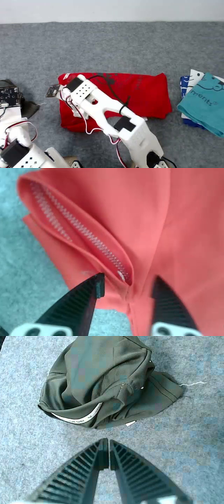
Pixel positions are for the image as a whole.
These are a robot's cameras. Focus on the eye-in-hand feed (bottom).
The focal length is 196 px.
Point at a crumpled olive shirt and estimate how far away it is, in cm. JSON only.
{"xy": [104, 371], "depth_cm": 20.2}
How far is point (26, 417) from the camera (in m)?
0.338
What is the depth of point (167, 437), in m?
0.239
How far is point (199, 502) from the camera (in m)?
0.210
